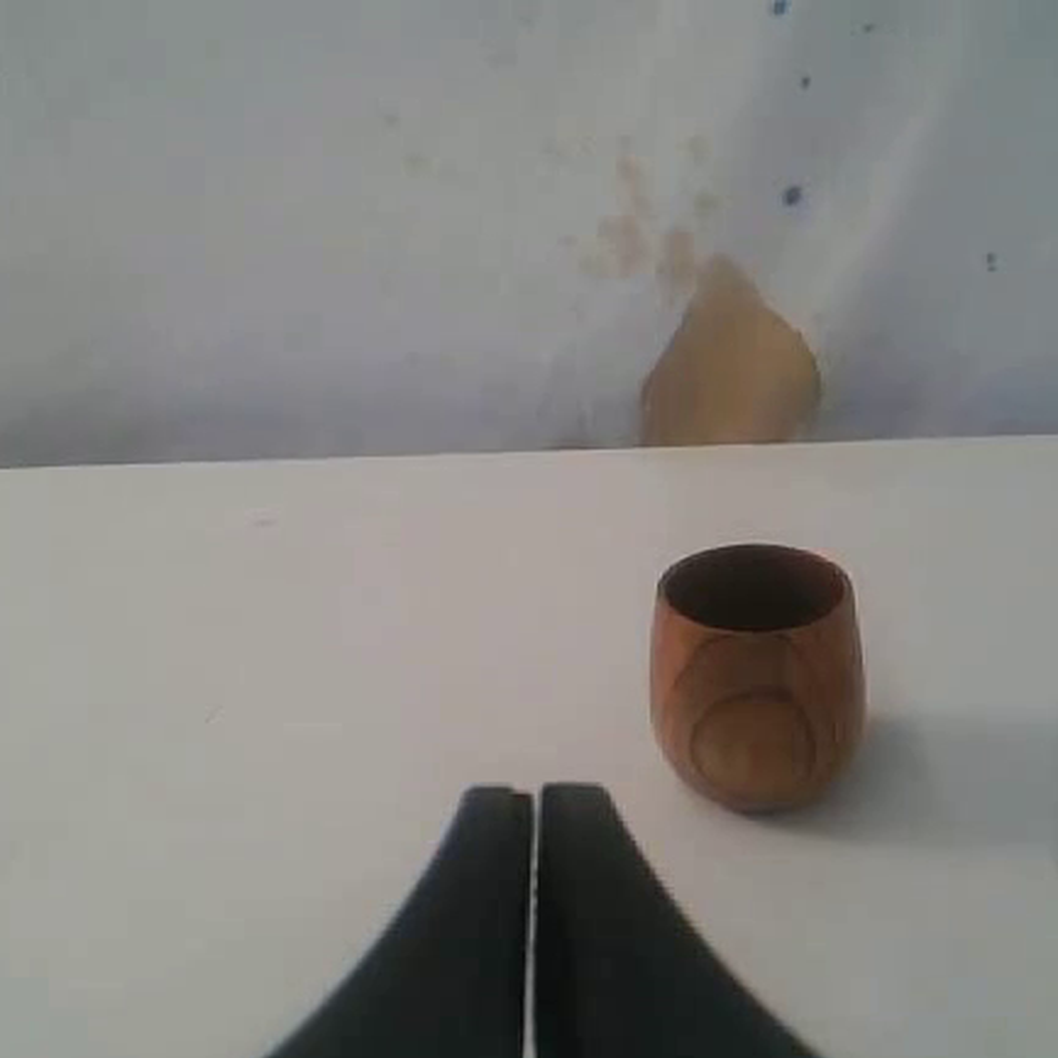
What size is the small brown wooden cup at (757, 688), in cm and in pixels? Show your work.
Actual span ≈ 9.5 cm
Edges: (757, 546), (757, 812)
Span in the image = 812 - 546 = 266 px
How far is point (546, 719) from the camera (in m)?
0.483
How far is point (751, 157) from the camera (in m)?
0.698
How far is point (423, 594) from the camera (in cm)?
59.3
